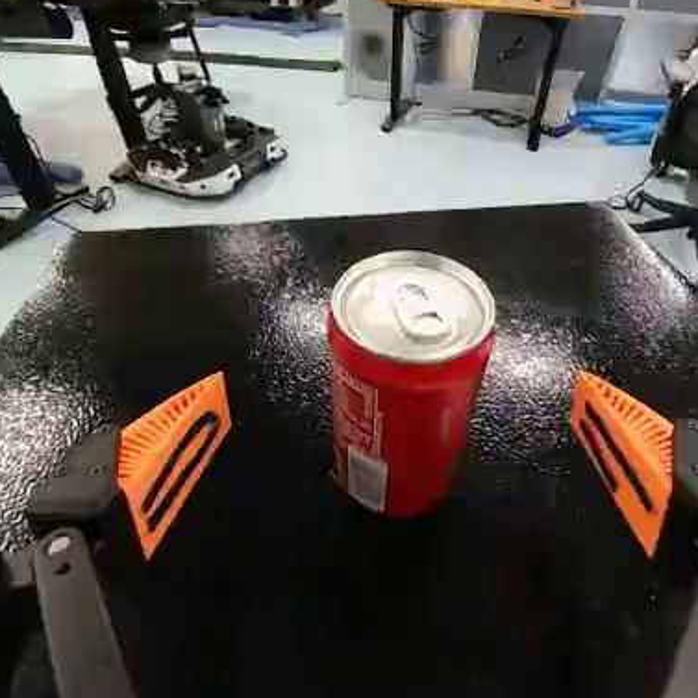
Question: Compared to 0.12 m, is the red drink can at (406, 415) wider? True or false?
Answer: false

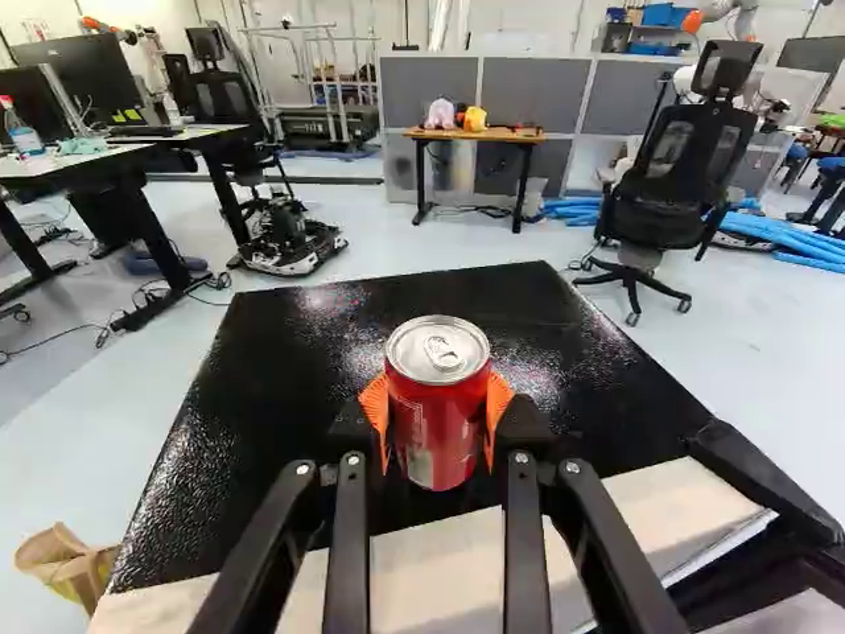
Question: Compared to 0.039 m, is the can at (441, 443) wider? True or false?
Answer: true

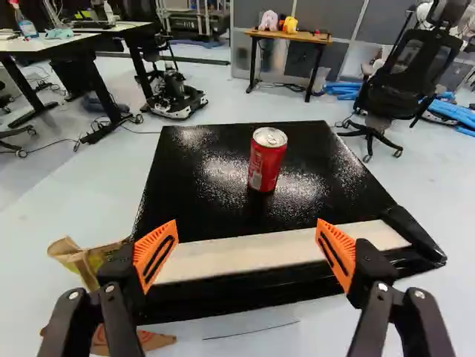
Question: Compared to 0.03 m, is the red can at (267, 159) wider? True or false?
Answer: true

